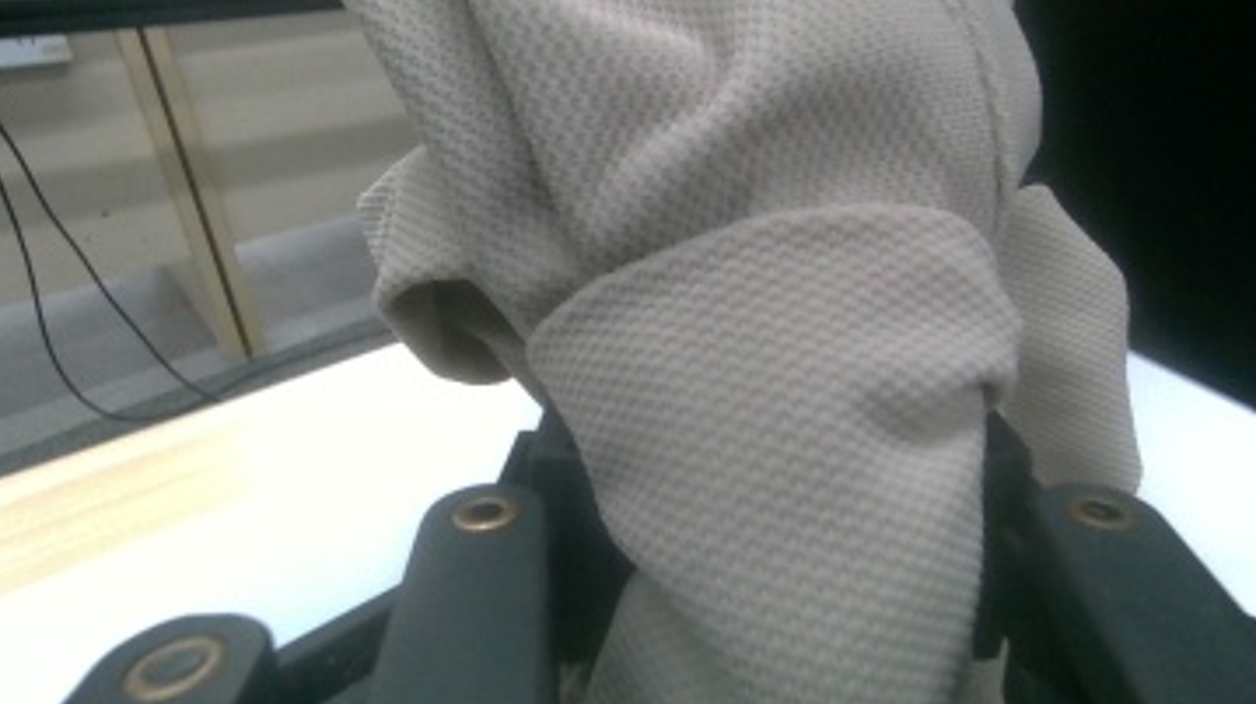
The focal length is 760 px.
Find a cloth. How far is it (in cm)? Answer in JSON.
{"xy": [708, 229], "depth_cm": 7.3}
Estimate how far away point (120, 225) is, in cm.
118.1
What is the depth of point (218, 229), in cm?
129.4
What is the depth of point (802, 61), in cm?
7.0
